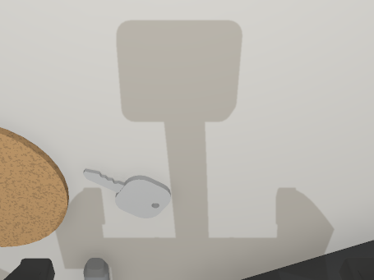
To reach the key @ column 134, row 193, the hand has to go left.
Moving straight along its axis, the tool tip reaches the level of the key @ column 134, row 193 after 2.9 inches.
